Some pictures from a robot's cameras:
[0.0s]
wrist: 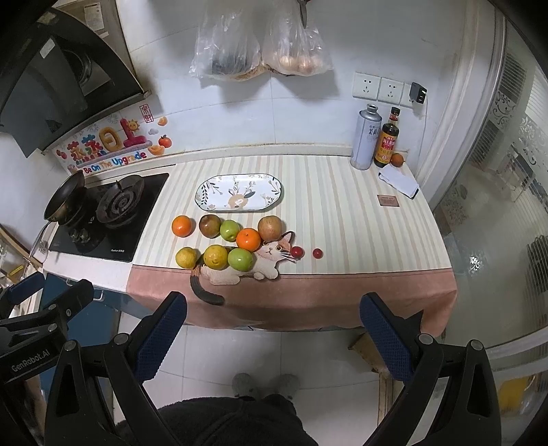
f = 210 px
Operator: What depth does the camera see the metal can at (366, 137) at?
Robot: roughly 598 mm
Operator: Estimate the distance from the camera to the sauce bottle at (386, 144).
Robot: roughly 628 mm
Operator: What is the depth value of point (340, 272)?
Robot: roughly 507 mm
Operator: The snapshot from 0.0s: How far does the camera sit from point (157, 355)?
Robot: roughly 75 mm
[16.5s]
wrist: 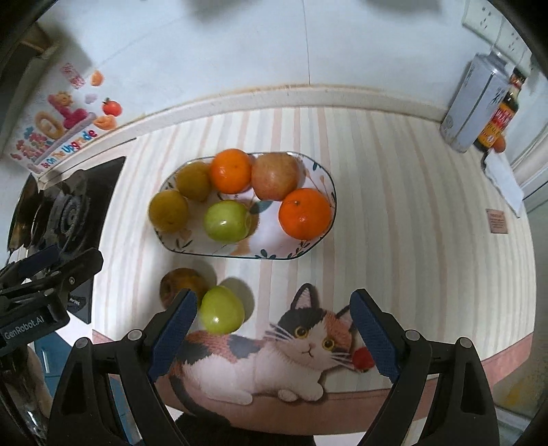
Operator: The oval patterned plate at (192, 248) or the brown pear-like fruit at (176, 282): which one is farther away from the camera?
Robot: the oval patterned plate
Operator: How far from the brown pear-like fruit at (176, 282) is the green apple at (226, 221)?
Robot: roughly 98 mm
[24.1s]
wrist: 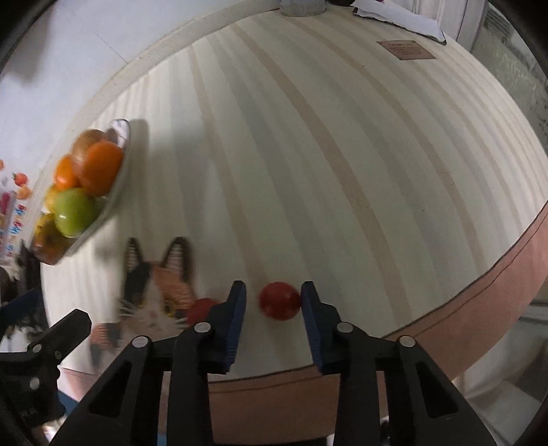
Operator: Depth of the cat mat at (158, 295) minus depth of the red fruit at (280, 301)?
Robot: roughly 47 mm
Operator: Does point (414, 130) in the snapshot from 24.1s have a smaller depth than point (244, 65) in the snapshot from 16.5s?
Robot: yep
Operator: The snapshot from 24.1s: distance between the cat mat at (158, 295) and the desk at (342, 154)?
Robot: roughly 192 mm
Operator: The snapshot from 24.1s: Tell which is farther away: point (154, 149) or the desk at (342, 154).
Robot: point (154, 149)
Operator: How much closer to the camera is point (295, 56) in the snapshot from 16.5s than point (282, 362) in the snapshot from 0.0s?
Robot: 779 mm
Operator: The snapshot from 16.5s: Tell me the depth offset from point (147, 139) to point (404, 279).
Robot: roughly -164 mm
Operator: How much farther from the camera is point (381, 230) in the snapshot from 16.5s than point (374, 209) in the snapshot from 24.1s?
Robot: 137 mm
